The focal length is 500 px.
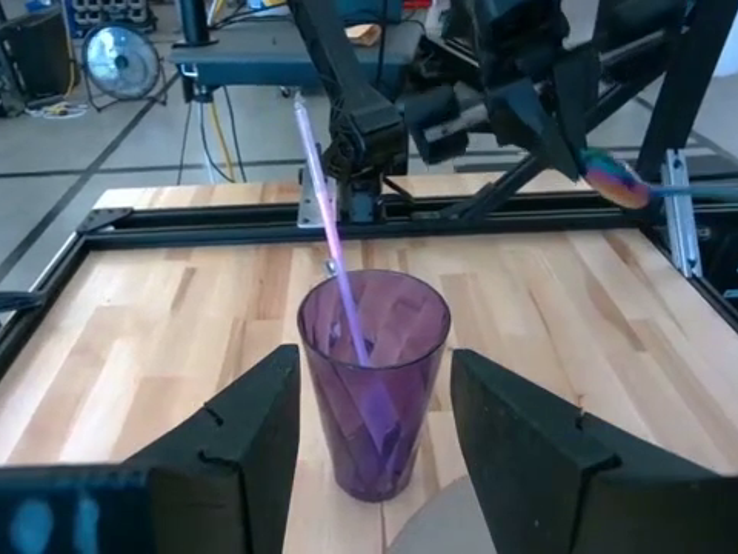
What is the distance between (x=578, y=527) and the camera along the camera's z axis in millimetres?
62

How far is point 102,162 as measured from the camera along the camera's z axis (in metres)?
2.831

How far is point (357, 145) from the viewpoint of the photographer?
0.562 m

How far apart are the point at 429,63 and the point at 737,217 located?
1.838 feet

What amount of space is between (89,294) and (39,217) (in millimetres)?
2230

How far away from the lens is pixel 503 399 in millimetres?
81

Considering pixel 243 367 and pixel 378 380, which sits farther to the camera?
pixel 243 367

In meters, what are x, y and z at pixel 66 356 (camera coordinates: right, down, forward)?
(-0.306, 0.080, 0.479)

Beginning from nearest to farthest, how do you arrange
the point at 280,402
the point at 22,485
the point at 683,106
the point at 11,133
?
the point at 22,485 < the point at 280,402 < the point at 683,106 < the point at 11,133

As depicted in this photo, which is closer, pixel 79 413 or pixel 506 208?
pixel 79 413

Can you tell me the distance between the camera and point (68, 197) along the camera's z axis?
2.508 m

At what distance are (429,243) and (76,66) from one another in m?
4.052

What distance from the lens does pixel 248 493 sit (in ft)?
0.206

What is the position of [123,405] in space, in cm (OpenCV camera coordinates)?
(-22.2, 11.6, 43.3)

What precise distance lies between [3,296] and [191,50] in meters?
0.597

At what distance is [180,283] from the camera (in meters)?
0.576

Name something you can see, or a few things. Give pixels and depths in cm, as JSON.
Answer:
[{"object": "cup", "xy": [372, 387], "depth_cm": 27.3}]

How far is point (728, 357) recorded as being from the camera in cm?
48.4
